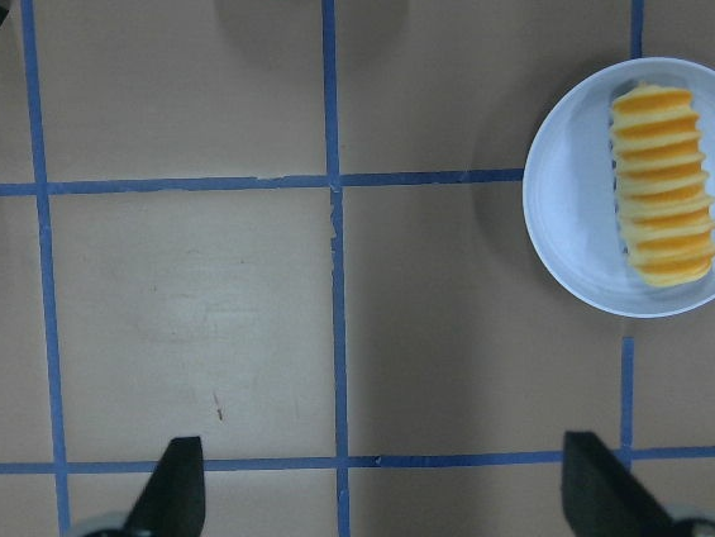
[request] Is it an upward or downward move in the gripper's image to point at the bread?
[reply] up
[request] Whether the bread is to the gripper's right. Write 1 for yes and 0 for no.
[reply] 1
